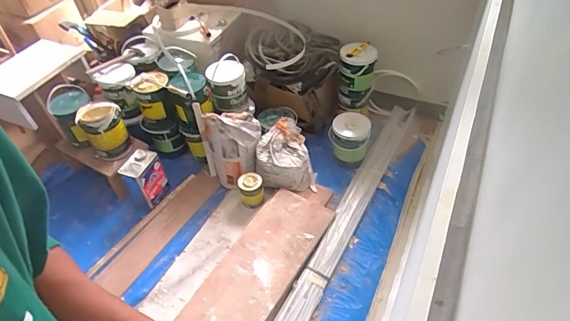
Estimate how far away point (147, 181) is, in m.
1.718
